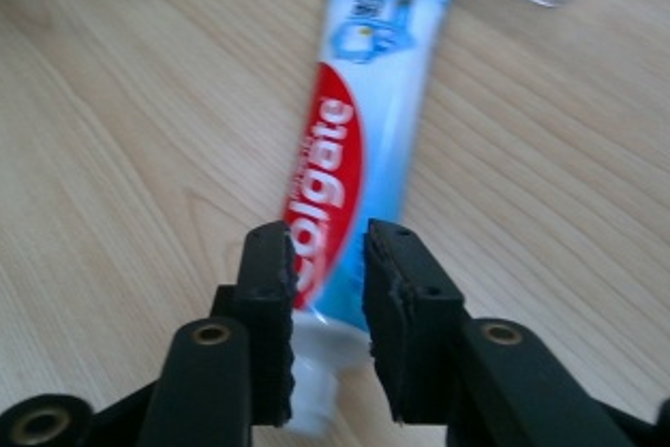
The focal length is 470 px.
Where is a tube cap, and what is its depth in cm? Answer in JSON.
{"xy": [315, 377], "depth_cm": 12.3}
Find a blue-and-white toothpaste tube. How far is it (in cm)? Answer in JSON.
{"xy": [384, 11], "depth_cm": 18.7}
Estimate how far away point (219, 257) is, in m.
0.173
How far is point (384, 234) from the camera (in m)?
0.094
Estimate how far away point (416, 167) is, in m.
0.179
